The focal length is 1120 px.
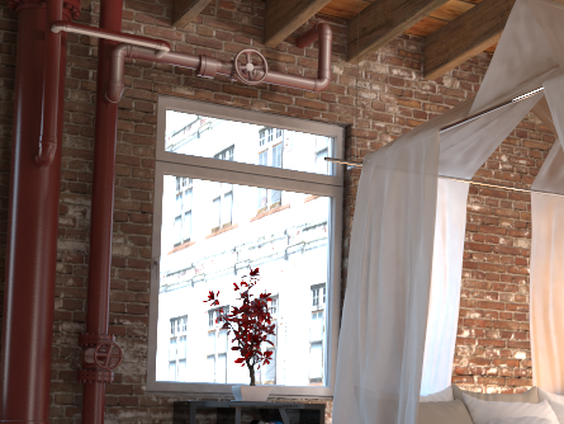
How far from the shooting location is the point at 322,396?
7.17m

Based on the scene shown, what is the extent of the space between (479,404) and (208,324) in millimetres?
1892

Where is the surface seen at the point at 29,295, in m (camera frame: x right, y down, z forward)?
(-1.31, 0.45, 6.14)

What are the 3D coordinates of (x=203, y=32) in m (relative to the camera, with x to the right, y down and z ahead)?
(-0.47, -1.08, 7.13)

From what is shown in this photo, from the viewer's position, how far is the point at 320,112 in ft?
24.2

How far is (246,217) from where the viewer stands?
7.15 meters

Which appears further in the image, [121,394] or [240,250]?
[240,250]

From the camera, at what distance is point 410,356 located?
5238 millimetres

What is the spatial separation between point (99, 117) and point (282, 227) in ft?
4.48

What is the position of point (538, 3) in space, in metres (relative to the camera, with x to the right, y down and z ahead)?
(1.13, -0.93, 4.99)

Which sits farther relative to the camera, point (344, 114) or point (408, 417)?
point (344, 114)

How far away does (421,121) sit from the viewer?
7.69 m

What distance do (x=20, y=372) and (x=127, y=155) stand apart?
4.79 ft

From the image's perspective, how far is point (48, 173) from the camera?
20.7 ft

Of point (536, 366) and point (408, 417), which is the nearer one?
point (408, 417)

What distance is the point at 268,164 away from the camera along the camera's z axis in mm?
7270

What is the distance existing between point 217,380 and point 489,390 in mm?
1955

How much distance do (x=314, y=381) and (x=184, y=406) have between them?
1.02m

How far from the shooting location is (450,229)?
241 inches

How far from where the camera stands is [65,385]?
644cm

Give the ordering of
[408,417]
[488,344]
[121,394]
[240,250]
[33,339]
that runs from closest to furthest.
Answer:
[408,417] < [33,339] < [121,394] < [240,250] < [488,344]

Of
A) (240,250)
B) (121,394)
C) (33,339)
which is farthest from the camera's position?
(240,250)

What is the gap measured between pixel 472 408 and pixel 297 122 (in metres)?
2.41
